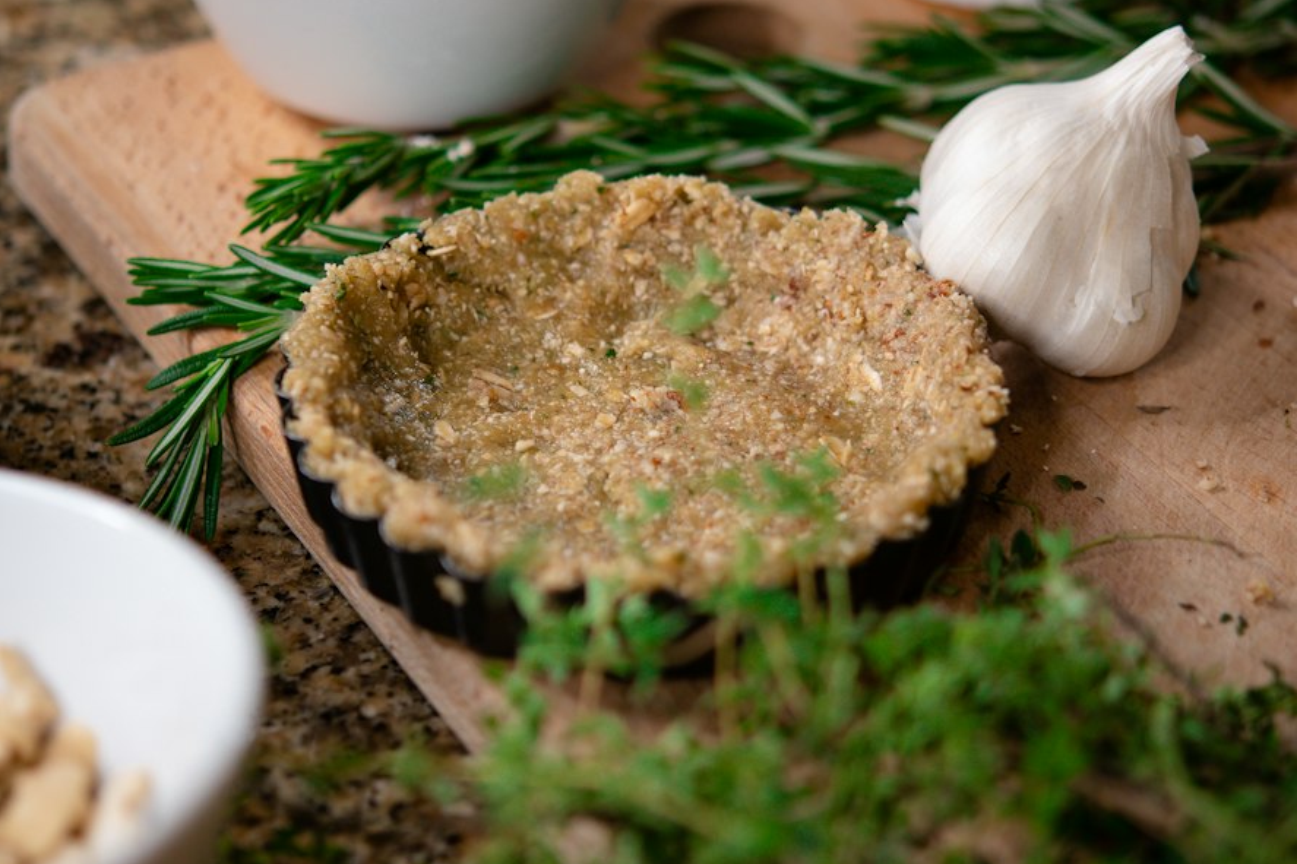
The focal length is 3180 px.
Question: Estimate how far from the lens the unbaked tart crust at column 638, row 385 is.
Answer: 516 mm.

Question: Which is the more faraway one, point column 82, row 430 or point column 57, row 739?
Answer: Point column 82, row 430.

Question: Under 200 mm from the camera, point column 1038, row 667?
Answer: Nope.

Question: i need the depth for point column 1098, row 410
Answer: 533 mm.

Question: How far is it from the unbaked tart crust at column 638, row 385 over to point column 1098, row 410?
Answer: 79 mm.

